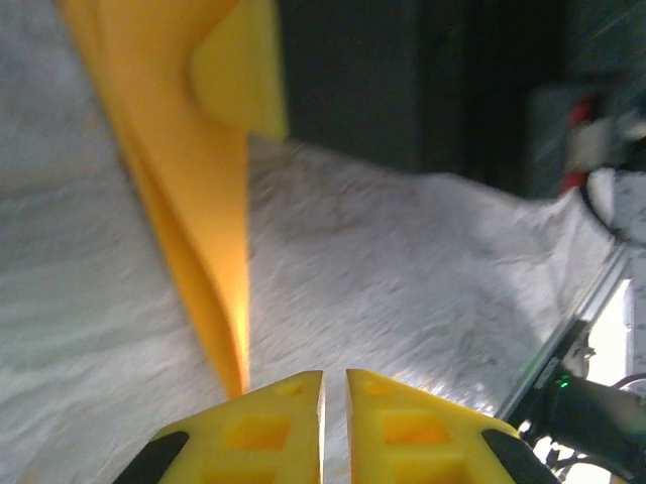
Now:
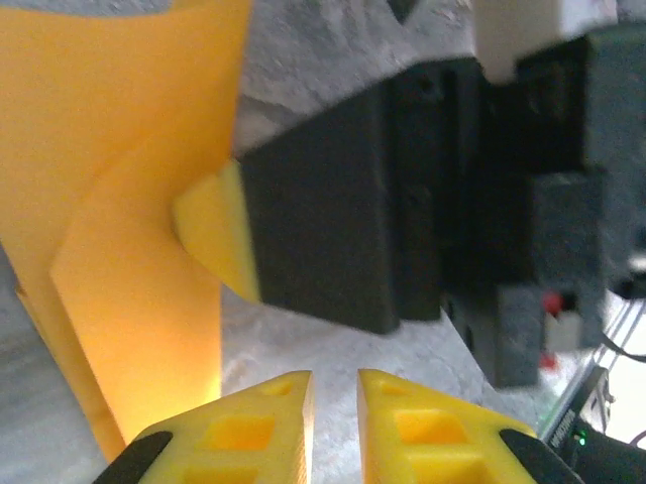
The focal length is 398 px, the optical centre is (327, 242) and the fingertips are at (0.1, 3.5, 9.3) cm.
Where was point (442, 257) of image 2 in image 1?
[466, 111]
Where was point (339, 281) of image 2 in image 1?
[368, 115]
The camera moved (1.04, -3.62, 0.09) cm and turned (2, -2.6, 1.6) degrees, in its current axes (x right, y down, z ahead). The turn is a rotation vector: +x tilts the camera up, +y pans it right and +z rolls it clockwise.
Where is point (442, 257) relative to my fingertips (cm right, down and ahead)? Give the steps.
Same point in image 1: (466, 111)
Lens distortion: small
With the camera's turn undone = (466, 111) rotated by (-2, 2.6, -1.6) degrees = (481, 120)
Disparity in y = 120 - 257 = -137 px
Pixels from centre = 120 - 242 = -122 px
Depth = (focal length * move down - pixels from centre * move ahead) / disparity = (398 * (-3.62) - (-122) * 0.09) / (-137) = (-1440.76 - (-10.98)) / (-137) = -1429.78 / (-137) = 10.4 cm
Right of the camera = (x - centre x) * depth / focal length = (442 - 327) * 10.4 / 398 = 3.0 cm
Down from the camera = (y - centre y) * depth / focal length = (257 - 242) * 10.4 / 398 = 0.4 cm
Offset = (right, down, depth) - fingertips = (3.0, 0.4, 10.4) - (0.1, 3.5, 9.3) = (2.9, -3.1, 1.1) cm
Between the fingers? no
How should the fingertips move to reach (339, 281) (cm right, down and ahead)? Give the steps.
Same point in image 1: (368, 115)
Lens distortion: small
With the camera's turn undone = (368, 115) rotated by (-2, 2.6, -1.6) degrees = (382, 128)
Disparity in y = 128 - 281 = -153 px
Pixels from centre = 128 - 242 = -114 px
Depth = (focal length * move down - pixels from centre * move ahead) / disparity = (398 * (-3.62) - (-114) * 0.09) / (-153) = (-1440.76 - (-10.26)) / (-153) = -1430.5 / (-153) = 9.3 cm
Right of the camera = (x - centre x) * depth / focal length = (339 - 327) * 9.3 / 398 = 0.3 cm
Down from the camera = (y - centre y) * depth / focal length = (281 - 242) * 9.3 / 398 = 0.9 cm
Offset = (right, down, depth) - fingertips = (0.3, 0.9, 9.3) - (0.1, 3.5, 9.3) = (0.2, -2.6, 0.0) cm
Between the fingers? no
